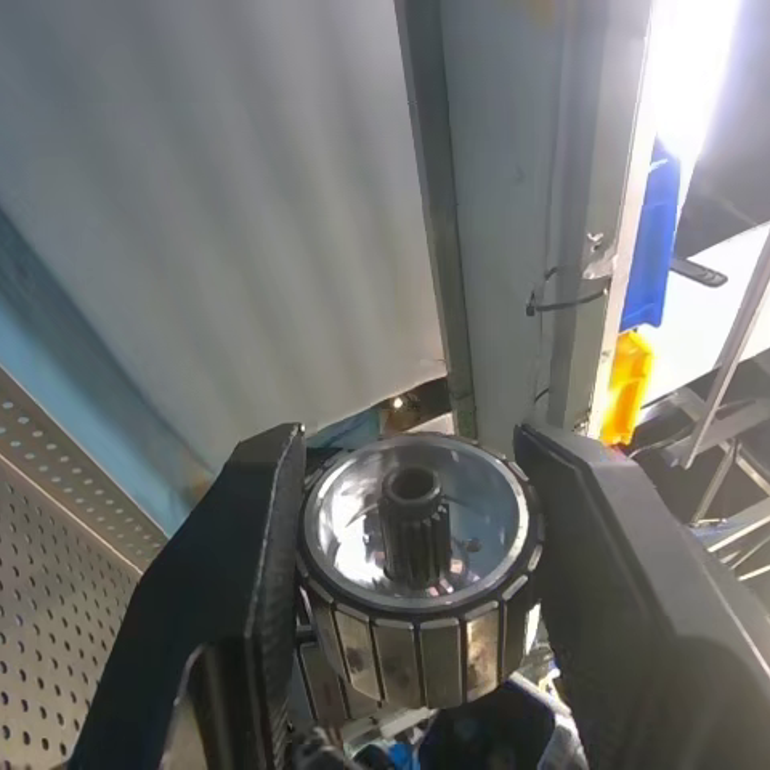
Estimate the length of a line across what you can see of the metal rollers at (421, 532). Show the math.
Real size: about 3.7 cm
Edges: (402, 705), (432, 435)
Size in pixels = sqrt((432 - 402)^2 + (705 - 435)^2) = 272 px
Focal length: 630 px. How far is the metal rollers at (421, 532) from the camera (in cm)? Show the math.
Distance from the camera = focal length * real size / size in pixels = 630 * 3.7 / 272 = 8.6 cm
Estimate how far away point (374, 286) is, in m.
0.83
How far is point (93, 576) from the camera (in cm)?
44.0
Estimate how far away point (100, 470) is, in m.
0.44
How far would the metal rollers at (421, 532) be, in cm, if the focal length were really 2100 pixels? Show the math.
Distance from the camera = focal length * real size / size in pixels = 2100 * 3.7 / 272 = 28.6 cm
